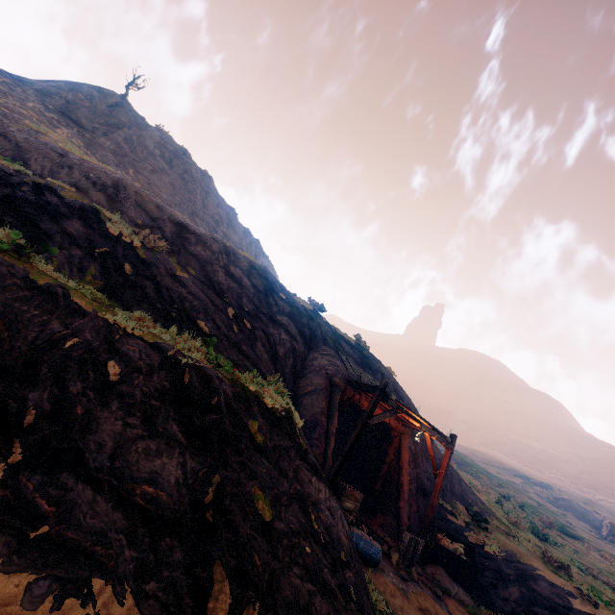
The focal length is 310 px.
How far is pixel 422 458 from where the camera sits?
15.7 m

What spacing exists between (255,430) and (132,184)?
45.5 ft

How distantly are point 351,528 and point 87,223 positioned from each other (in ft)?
37.4

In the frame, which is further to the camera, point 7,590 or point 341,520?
point 341,520

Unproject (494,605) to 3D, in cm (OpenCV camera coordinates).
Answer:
(614, 980, 1010)

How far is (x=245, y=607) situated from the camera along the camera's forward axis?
11.0 feet

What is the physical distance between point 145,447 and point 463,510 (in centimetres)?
1597

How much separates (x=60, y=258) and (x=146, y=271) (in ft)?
7.44

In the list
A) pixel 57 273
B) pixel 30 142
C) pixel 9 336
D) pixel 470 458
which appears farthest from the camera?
pixel 470 458

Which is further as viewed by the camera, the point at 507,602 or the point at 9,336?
the point at 507,602

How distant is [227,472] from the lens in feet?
14.9

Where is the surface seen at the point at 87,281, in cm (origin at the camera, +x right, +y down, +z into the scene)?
(-509, -61, 713)

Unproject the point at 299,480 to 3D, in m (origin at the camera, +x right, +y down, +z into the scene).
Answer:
(-0.14, 3.02, 5.35)

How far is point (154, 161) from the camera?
30.7 m

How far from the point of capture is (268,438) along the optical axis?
5613mm

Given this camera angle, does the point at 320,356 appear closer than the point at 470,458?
Yes

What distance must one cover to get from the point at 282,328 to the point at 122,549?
386 inches

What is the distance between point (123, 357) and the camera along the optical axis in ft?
16.9

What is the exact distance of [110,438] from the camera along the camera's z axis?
161 inches

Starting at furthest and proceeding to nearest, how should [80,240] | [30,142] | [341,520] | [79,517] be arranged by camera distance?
[30,142] → [80,240] → [341,520] → [79,517]

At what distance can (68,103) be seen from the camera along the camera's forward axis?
26.8 m

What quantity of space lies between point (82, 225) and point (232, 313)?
503cm

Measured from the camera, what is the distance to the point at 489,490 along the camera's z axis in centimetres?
3170
